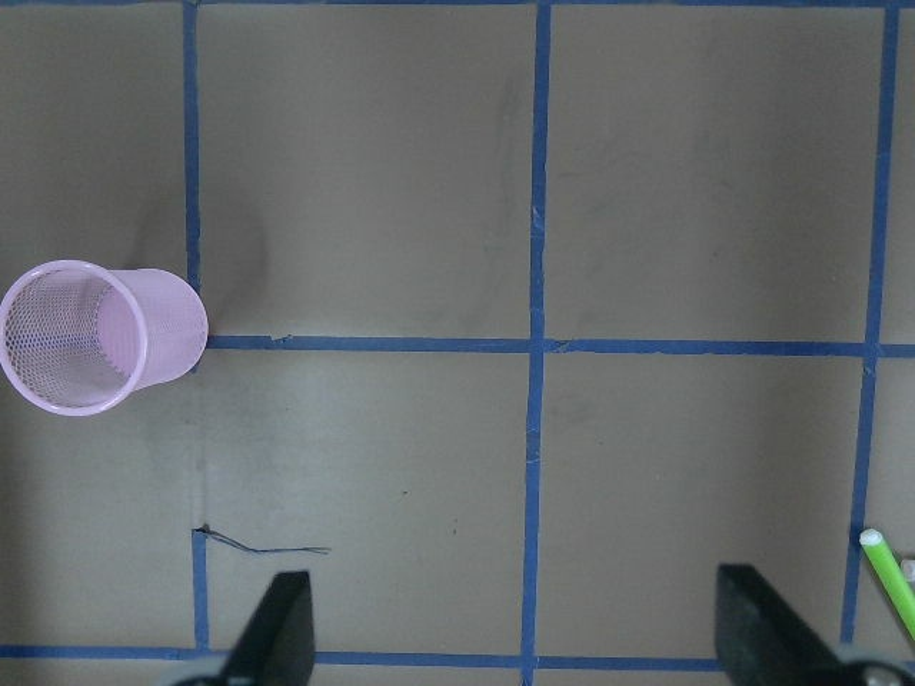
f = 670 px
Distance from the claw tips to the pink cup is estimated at 42 centimetres.
